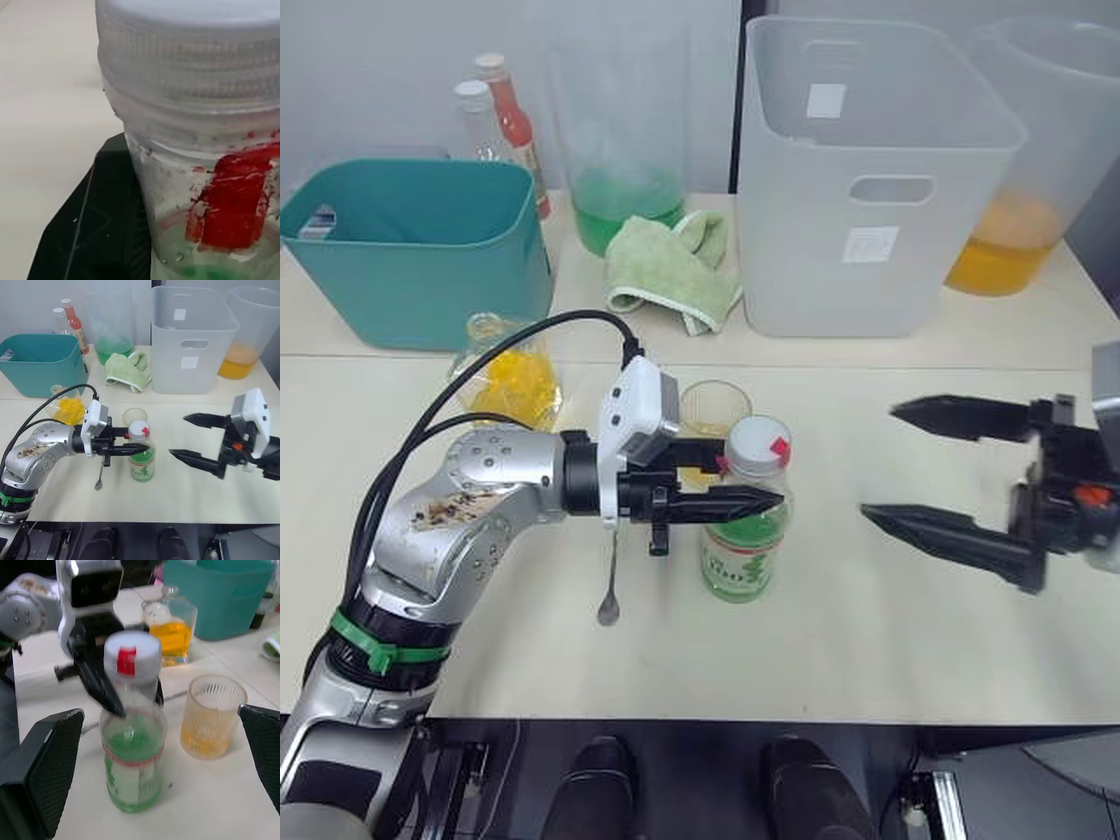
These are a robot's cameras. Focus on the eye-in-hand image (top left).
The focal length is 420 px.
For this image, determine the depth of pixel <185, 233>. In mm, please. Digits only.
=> 71
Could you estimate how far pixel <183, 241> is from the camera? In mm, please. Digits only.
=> 73
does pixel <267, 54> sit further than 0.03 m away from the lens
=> yes
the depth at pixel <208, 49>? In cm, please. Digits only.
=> 5.0
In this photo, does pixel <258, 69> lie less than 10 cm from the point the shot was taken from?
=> yes
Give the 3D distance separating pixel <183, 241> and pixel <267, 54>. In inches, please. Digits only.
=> 1.4
